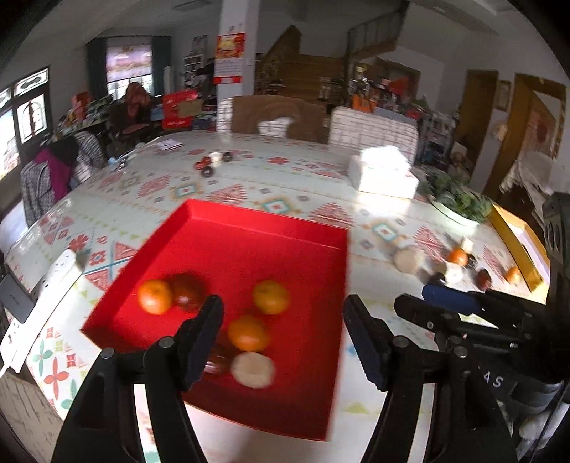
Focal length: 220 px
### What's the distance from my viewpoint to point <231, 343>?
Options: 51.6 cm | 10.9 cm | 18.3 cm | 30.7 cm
18.3 cm

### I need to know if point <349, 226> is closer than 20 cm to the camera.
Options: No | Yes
No

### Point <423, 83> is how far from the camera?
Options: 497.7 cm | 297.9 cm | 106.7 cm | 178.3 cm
297.9 cm

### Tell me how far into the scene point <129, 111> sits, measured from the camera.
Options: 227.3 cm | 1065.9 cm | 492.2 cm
227.3 cm

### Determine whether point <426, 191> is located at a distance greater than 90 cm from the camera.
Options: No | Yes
No

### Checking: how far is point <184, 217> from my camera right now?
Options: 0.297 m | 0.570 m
0.297 m

